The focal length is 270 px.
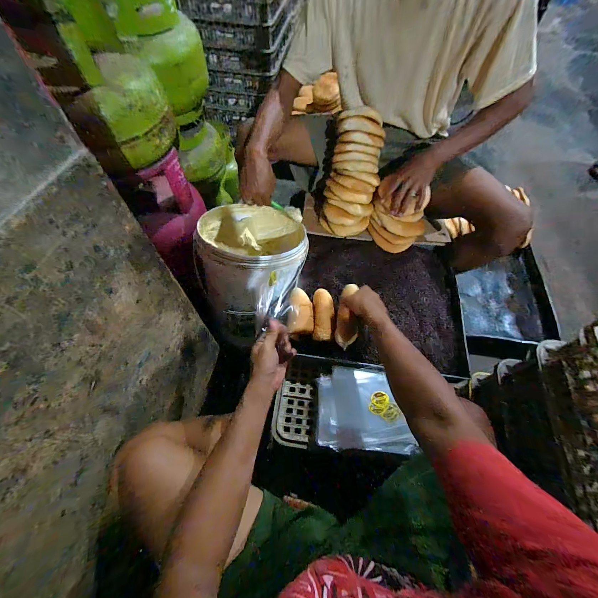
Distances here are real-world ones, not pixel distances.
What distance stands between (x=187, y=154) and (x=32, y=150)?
680 millimetres

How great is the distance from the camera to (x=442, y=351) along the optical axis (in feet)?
2.271

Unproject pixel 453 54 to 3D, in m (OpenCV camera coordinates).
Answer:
(0.347, -0.549, 0.602)

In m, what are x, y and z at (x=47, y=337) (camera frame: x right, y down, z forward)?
(-0.265, 0.041, 0.281)

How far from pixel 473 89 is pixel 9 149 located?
2.924ft

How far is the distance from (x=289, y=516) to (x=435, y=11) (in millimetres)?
1037

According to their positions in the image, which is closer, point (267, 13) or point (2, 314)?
point (2, 314)

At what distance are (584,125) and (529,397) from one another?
2299mm

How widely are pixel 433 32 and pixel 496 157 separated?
1.294 metres

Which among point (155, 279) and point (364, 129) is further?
point (364, 129)

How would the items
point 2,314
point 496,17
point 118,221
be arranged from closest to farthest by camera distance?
point 2,314
point 118,221
point 496,17

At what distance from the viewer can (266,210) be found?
0.875 metres

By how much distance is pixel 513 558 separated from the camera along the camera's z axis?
0.770 feet

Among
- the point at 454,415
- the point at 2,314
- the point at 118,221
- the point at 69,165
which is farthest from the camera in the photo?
the point at 454,415

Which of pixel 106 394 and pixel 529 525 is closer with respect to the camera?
pixel 529 525

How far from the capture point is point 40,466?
0.305m

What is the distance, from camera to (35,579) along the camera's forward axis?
32.5 centimetres

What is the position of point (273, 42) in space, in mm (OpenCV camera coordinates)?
(-114, -1159, 1211)

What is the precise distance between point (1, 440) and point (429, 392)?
20.24 inches

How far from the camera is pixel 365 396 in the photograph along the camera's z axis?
2.064 ft

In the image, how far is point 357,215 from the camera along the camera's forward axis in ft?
2.534

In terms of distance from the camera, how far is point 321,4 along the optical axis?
2.049ft

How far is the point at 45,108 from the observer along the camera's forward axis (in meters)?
0.243
